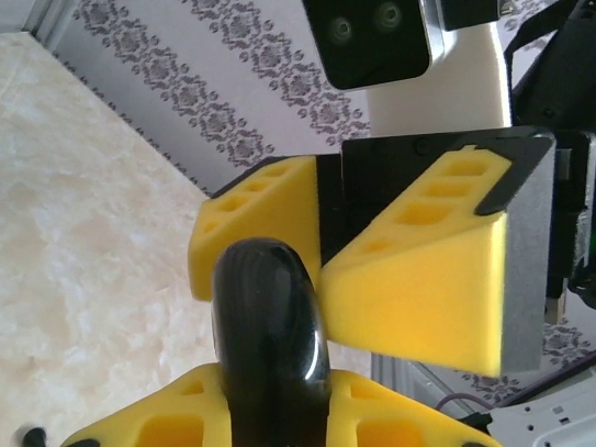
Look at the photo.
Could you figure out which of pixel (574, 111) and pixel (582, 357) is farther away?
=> Pixel (582, 357)
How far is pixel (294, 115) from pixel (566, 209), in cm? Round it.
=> Around 56 cm
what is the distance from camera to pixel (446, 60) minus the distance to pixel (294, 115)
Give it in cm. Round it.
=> Around -51 cm
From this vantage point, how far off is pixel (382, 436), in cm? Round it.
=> Around 7 cm
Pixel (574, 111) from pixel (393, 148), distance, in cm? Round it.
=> Around 9 cm
